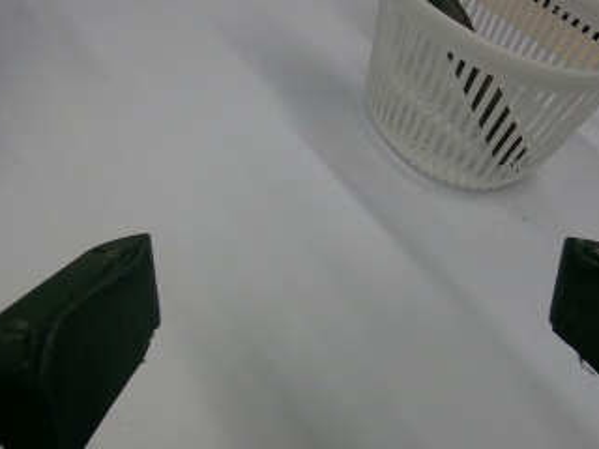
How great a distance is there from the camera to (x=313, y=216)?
0.757 ft

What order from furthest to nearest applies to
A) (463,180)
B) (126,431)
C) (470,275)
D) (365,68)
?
(365,68) > (463,180) > (470,275) > (126,431)

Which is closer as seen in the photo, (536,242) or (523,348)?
(523,348)

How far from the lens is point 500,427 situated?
17.6cm

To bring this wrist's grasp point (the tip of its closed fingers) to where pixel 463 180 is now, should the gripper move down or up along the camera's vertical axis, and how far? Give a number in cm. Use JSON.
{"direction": "up", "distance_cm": 3.3}

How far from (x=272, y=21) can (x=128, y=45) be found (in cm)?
11.2

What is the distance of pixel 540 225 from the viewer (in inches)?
9.24

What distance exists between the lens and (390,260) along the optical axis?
21.8 centimetres

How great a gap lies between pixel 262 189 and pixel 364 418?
132 millimetres

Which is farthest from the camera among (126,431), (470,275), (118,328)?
(470,275)

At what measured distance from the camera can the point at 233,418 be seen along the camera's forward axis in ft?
0.570

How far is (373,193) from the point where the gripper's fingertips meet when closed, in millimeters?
135

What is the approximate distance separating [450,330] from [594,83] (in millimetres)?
130

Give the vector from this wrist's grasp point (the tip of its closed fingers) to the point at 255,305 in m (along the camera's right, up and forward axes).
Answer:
(-0.036, -0.034, 0.089)

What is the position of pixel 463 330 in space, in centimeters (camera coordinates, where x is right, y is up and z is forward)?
(8.2, -5.3, 19.9)

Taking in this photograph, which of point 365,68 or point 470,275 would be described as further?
point 365,68

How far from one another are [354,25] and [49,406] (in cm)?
34.6

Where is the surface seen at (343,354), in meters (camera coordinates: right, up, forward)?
(0.021, -0.061, 0.190)

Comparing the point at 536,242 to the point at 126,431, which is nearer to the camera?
the point at 126,431

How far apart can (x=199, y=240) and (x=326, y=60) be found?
6.88 inches

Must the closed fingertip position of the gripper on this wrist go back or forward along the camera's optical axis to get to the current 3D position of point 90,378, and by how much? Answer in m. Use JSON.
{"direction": "back", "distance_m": 0.046}

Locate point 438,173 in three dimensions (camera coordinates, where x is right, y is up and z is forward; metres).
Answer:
(0.084, 0.031, 0.241)

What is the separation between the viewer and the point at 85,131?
0.838 ft

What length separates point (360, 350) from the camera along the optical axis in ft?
0.627

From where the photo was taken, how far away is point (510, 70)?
6.77 inches

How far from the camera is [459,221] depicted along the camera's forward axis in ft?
0.766

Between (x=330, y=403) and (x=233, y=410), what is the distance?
0.138 ft
